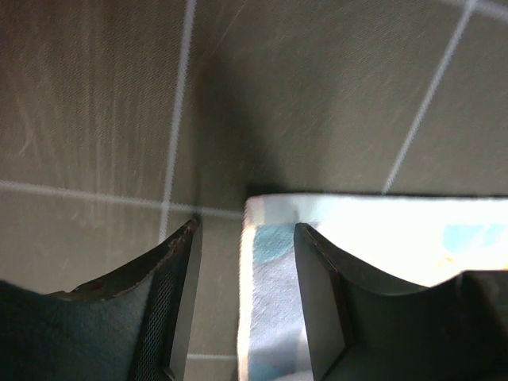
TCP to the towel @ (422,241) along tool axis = 0.007 meters
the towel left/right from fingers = right 0.097 meters
